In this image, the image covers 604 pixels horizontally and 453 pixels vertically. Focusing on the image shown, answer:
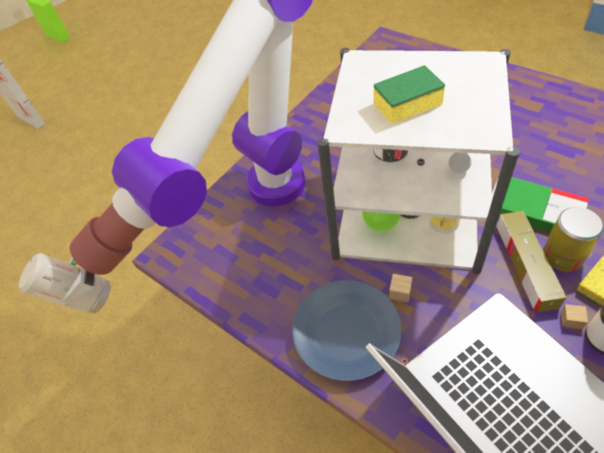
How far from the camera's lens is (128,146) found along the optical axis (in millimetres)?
760

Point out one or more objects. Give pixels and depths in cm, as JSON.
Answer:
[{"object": "ball", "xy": [460, 162], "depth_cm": 86.3}, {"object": "block", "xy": [574, 316], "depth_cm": 84.6}, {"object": "sponge", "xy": [408, 93], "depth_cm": 74.5}, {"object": "plate", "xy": [346, 329], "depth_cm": 90.6}]

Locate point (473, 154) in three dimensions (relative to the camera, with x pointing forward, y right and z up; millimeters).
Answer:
(917, 319, 134)

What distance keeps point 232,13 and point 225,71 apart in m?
0.098

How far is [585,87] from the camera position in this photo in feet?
4.034

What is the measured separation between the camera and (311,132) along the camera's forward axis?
124.8 cm

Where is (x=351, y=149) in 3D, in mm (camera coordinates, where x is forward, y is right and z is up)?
(963, 97, 152)

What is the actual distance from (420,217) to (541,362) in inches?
14.11

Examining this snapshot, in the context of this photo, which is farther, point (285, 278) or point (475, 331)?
point (285, 278)

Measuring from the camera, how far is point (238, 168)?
120.0 centimetres

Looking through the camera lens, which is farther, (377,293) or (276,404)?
(276,404)

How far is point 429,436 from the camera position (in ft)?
2.568

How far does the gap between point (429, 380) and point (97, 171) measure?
184.8 cm

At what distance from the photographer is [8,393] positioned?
160.1 cm

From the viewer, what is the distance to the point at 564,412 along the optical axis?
2.526 feet

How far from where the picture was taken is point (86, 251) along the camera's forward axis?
793 mm

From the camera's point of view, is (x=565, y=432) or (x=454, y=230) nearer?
(x=565, y=432)

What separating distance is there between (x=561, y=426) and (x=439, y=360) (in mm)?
200
